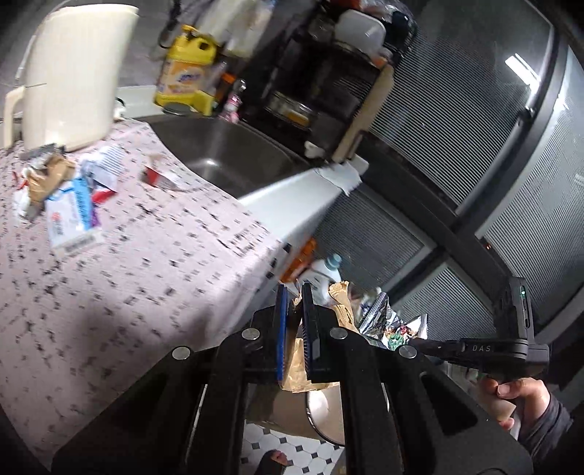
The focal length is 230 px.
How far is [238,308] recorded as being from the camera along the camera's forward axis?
0.342 m

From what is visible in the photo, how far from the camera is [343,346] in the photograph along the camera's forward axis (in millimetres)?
72

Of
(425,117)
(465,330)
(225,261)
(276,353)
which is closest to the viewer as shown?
(276,353)

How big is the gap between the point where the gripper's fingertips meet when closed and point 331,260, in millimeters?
754

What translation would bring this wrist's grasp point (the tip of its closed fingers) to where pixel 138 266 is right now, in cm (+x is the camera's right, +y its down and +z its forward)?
(-15.4, -0.2, 5.6)

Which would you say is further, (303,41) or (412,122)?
(412,122)

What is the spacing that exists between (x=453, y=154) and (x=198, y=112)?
33.20 inches

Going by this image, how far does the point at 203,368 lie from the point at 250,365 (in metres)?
0.018

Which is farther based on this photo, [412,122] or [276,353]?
[412,122]

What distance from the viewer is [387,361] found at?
0.068 metres

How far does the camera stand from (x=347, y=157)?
0.648m

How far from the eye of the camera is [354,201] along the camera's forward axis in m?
0.832

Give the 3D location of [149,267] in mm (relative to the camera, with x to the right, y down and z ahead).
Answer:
(-144, 34, 193)

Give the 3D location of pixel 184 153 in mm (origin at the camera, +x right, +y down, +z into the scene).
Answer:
(-301, -226, 551)

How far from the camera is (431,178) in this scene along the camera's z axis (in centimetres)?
67.9

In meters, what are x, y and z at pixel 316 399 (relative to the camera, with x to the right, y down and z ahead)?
(0.077, 0.509, 0.554)

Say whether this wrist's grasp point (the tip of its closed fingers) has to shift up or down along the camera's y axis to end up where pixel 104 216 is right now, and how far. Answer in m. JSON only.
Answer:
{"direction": "up", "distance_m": 0.055}

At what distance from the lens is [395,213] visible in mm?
767

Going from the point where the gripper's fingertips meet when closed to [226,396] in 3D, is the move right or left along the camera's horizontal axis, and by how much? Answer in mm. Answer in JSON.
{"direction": "left", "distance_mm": 18}

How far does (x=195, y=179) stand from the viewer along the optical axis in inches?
12.72

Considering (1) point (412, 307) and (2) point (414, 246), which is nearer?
(2) point (414, 246)

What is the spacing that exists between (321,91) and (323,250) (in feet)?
2.186

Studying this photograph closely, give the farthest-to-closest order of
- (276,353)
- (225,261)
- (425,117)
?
(425,117) → (225,261) → (276,353)

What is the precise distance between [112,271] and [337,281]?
817mm

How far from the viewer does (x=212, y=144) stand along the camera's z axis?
602mm

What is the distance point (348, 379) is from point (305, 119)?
24.18 inches

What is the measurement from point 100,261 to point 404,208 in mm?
833
